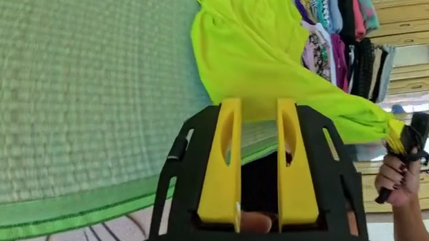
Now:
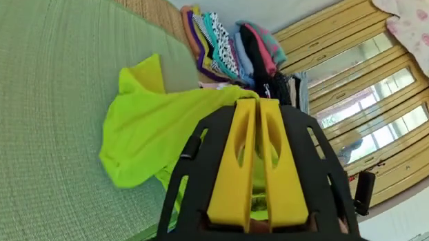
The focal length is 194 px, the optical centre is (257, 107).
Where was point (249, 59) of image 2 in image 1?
[340, 14]
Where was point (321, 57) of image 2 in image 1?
[409, 40]
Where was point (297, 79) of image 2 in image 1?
[384, 52]
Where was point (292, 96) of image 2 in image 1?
[375, 66]
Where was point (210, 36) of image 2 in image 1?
out of view
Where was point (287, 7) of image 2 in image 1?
out of view
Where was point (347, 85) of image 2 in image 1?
[426, 78]
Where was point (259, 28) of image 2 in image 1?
out of view
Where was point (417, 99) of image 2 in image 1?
out of view
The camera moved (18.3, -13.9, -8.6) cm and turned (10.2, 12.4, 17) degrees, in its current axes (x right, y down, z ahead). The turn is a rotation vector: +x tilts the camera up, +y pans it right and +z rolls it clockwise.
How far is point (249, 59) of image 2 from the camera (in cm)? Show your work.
In image 1: (340, 14)
Lens distortion: too large to triangulate
Estimated depth ≈ 143.2 cm
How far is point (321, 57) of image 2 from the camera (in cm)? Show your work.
In image 1: (409, 40)
Lens distortion: too large to triangulate
Estimated depth ≈ 167.0 cm
